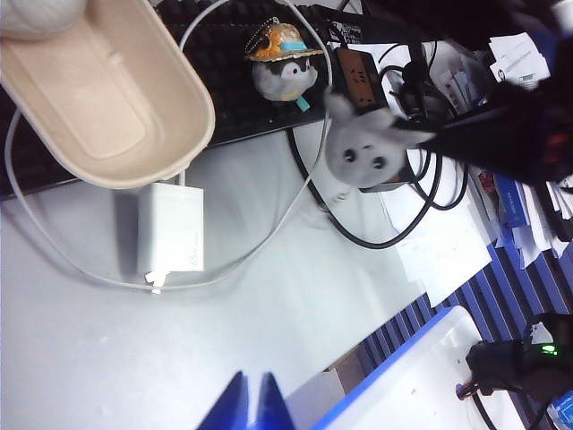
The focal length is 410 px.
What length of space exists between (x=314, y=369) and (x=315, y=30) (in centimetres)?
38.5

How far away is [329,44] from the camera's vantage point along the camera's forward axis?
573 mm

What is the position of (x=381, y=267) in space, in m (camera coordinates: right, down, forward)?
(0.109, 0.064, 0.505)

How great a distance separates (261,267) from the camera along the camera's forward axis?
39.2 centimetres

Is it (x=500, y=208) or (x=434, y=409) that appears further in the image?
(x=500, y=208)

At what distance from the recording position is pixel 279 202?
43.3 cm

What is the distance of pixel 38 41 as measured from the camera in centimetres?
26.9

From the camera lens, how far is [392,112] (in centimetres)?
27.0

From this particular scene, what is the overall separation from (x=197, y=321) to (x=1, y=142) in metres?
0.19

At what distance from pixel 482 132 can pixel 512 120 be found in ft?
0.06

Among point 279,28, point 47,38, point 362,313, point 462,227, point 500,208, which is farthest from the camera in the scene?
point 500,208

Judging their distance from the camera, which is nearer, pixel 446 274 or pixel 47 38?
pixel 47 38

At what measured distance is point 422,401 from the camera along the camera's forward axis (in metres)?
0.47

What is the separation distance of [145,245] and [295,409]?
200mm

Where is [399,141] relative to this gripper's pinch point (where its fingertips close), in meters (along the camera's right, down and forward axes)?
(0.080, -0.088, 0.179)

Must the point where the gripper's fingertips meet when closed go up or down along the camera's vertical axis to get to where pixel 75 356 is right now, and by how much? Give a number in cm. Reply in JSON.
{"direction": "down", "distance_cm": 5.6}

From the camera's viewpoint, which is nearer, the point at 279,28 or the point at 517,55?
the point at 279,28

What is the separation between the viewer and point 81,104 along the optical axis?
28.4 centimetres

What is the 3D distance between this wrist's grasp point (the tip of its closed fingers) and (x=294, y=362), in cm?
30.3

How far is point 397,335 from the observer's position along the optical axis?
1.606 feet

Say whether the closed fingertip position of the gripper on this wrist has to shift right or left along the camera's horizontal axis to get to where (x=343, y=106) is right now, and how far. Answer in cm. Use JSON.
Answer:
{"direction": "right", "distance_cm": 4.2}

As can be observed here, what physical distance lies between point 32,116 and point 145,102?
9.9 cm

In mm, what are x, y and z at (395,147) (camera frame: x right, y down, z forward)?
(68, -47, 275)

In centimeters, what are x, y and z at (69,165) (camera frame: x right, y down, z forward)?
(-12.7, -2.9, 23.2)

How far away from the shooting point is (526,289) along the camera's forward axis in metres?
0.97

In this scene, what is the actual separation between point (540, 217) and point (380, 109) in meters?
0.55

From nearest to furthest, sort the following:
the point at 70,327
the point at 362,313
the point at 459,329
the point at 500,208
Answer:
the point at 70,327 → the point at 362,313 → the point at 459,329 → the point at 500,208
